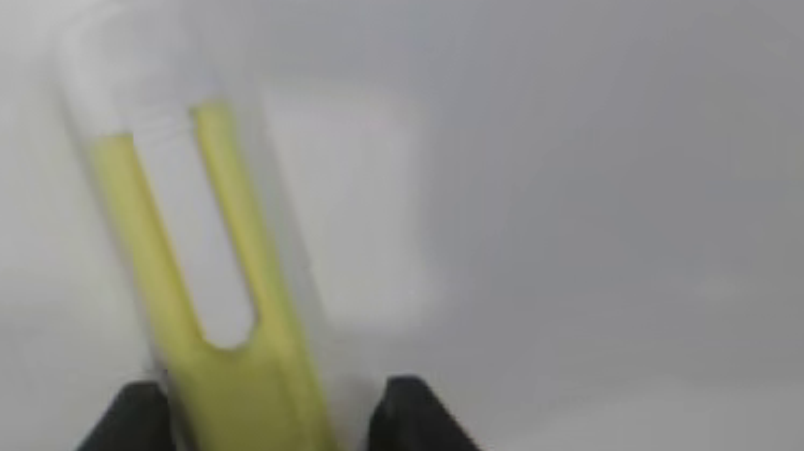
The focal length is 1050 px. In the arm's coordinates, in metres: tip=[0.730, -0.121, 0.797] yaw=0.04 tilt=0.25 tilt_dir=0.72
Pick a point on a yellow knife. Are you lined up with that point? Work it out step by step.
Yellow knife: pixel (239, 428)
Going straight down, the gripper lands at: (265, 413)
Offset right in the image ≈ -0.003 m
Offset up in the image ≈ -0.001 m
Image right, in the arm's axes = (cos(yaw), sin(yaw)) = (cos(0.04), sin(0.04)) = (0.999, 0.040)
Image up, in the arm's axes = (-sin(yaw), cos(yaw)) = (-0.040, 0.999)
Move = offset right × image right + offset up × image up = -0.003 × (0.999, 0.040) + (-0.001) × (-0.040, 0.999) = (-0.003, -0.001) m
New position = tip + move = (0.730, -0.121) + (-0.003, -0.001) = (0.727, -0.122) m
Distance to move = √((-0.003)² + (-0.001)²) = 0.003 m
Lined up (within 0.02 m)? 0.003 < 0.02, so yes
